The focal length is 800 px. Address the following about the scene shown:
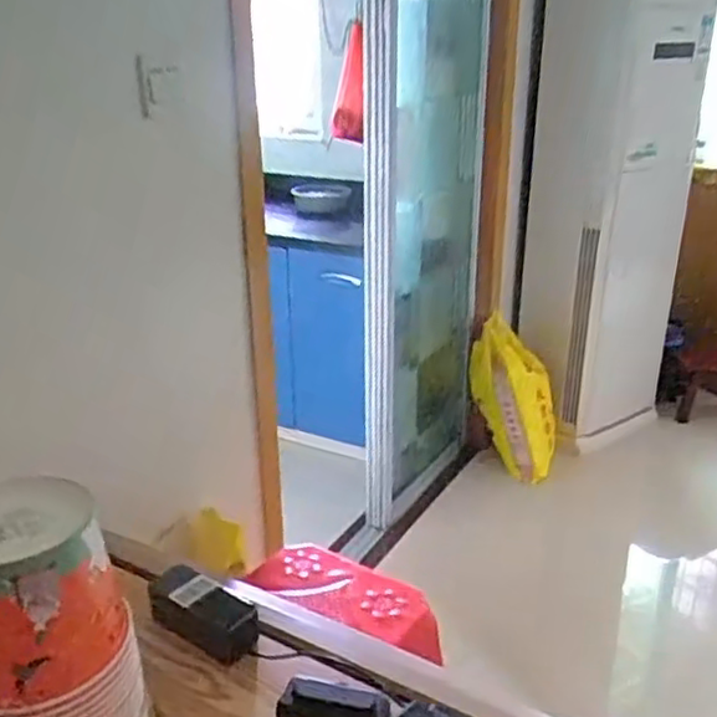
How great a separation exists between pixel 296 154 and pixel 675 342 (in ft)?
4.77

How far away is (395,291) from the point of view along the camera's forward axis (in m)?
2.14

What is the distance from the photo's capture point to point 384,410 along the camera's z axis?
2262 millimetres

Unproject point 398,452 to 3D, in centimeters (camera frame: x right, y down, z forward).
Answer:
(11.7, 27.7, 233.1)

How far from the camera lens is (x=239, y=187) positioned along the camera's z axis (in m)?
1.47

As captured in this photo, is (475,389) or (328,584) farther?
(475,389)

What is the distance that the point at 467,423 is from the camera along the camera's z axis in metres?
2.39

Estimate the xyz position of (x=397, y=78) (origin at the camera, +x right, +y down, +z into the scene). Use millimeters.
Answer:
(95, -687, 1985)

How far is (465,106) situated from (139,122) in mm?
1172

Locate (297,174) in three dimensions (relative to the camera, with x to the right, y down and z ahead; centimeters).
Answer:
(-20.3, -61.3, 267.7)

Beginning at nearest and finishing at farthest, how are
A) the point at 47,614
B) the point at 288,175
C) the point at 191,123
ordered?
the point at 47,614
the point at 191,123
the point at 288,175

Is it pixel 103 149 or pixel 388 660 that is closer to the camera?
pixel 388 660

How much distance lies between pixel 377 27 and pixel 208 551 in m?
1.39

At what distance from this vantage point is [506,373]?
7.916ft

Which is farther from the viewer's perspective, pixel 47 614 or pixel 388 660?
pixel 388 660

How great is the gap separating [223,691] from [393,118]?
1.51 metres

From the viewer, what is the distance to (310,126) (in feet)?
9.39

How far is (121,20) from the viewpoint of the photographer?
1.11m

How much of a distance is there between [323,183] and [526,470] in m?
1.13

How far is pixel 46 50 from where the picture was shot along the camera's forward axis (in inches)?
45.08

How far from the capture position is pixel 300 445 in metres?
2.52

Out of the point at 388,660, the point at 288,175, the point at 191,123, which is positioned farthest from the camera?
the point at 288,175

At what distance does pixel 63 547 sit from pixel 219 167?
36.41 inches
